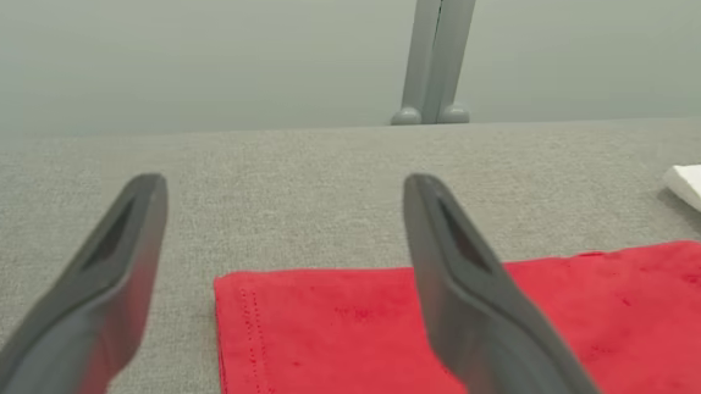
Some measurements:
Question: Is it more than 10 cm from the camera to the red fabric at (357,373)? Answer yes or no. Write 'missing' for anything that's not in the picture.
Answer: yes

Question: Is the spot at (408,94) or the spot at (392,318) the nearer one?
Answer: the spot at (392,318)

